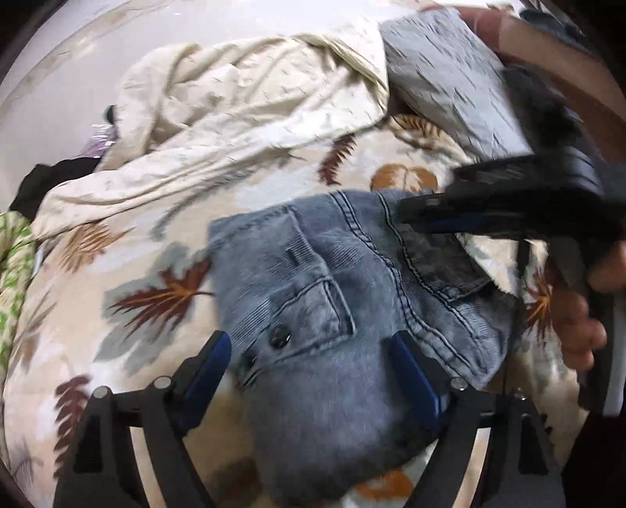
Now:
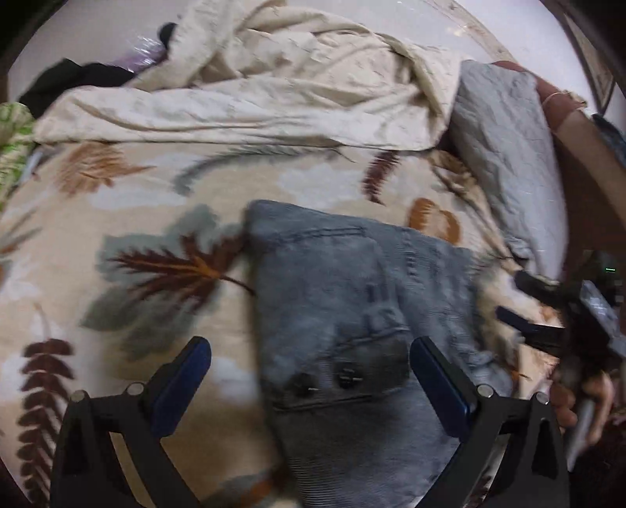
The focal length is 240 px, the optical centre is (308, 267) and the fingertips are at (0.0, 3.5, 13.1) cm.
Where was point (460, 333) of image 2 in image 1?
[429, 271]
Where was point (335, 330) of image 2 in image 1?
[270, 301]
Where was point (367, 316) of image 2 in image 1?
[294, 279]
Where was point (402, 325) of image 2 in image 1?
[325, 276]
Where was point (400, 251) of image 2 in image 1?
[336, 212]
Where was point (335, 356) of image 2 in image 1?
[271, 323]
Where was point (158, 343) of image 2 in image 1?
[150, 357]
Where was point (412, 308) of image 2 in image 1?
[346, 260]
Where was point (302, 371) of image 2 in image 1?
[249, 346]
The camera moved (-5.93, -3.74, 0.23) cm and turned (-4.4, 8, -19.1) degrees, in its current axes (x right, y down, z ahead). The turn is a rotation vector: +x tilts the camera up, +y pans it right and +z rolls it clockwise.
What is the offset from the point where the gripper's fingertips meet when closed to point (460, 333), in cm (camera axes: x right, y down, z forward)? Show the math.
Same point in image 1: (429, 271)
Lens distortion: too large to triangulate
Estimated depth: about 15.8 cm
Right of the camera: about 12.0 cm
Down from the camera: about 5.2 cm
From the fingertips = (right, down, depth) - fingertips = (12.0, 5.2, 15.8) - (0.0, 3.5, 13.1) = (12.0, 1.7, 2.7) cm
Between the fingers? no
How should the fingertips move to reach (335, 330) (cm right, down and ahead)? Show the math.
Same point in image 1: (270, 301)
Lens distortion: small
Without the rotation = (270, 301) rotated by (4.4, -8, 19.1) degrees = (229, 263)
Disparity in x = 229 - 335 = -106 px
Pixels from centre = 229 - 308 = -79 px
Depth = (focal length * move right - pixels from centre * move ahead) / disparity = (240 * (-5.93) - (-79) * 0.23) / (-106) = (-1423.2 - (-18.17)) / (-106) = -1405.03 / (-106) = 13.3 cm
Right of the camera = (x - centre x) * depth / focal length = (335 - 308) * 13.3 / 240 = 1.5 cm
Down from the camera = (y - centre y) * depth / focal length = (330 - 267) * 13.3 / 240 = 3.5 cm
From the fingertips = (right, down, depth) - fingertips = (1.5, 3.5, 13.3) - (0.0, 3.5, 13.1) = (1.5, 0.0, 0.2) cm
Between the fingers? yes
